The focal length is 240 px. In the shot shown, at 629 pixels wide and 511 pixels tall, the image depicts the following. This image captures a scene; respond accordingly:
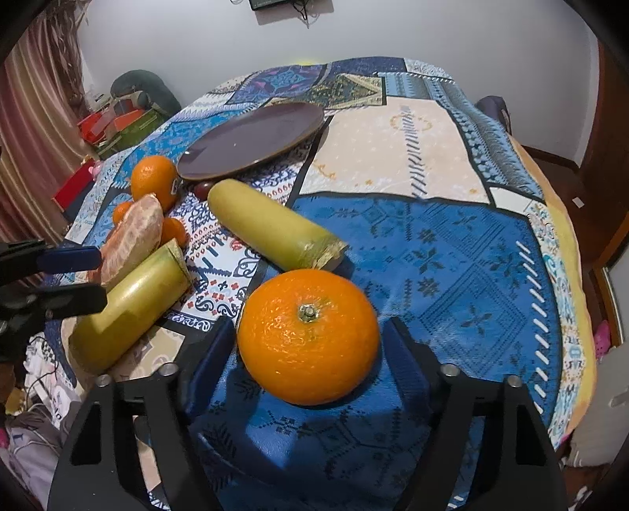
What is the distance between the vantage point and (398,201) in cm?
17.2

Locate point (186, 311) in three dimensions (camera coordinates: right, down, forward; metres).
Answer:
(-0.079, 0.033, 0.142)

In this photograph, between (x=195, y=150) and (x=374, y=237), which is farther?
(x=195, y=150)

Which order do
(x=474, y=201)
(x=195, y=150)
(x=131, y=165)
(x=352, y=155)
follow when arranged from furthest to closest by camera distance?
(x=131, y=165) > (x=195, y=150) > (x=352, y=155) > (x=474, y=201)

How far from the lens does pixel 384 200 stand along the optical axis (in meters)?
0.175

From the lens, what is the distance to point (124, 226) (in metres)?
0.147

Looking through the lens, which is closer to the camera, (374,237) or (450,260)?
(450,260)

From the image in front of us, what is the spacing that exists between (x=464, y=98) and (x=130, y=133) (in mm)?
1634

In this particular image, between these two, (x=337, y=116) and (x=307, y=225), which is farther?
(x=337, y=116)

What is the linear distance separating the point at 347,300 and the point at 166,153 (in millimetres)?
418

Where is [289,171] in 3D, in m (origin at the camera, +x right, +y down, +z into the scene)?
(-0.017, -0.083, 0.216)

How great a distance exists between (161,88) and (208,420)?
1.790 meters

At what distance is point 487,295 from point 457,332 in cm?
3.2

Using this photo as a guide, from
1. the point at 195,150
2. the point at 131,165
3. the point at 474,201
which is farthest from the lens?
the point at 131,165

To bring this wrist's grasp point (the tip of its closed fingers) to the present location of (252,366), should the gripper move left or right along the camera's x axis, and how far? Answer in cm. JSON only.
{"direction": "left", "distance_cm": 2.2}

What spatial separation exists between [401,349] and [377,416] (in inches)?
1.45

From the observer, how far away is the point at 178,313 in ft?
0.466

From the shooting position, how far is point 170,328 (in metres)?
0.133

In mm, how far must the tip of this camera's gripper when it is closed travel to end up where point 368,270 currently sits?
49

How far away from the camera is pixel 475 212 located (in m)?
0.151

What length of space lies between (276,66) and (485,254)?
1458 millimetres

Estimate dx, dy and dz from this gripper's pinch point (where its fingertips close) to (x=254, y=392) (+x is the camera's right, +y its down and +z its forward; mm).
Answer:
(-27, 29, -23)

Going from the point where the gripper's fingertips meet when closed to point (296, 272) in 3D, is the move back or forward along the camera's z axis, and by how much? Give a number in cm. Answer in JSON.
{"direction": "back", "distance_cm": 2.4}

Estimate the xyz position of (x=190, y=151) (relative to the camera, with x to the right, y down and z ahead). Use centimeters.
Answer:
(-16.3, -15.3, 28.7)

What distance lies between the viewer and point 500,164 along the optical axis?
183 millimetres

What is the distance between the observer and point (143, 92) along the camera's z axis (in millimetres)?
1016

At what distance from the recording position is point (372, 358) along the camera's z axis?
0.091 metres
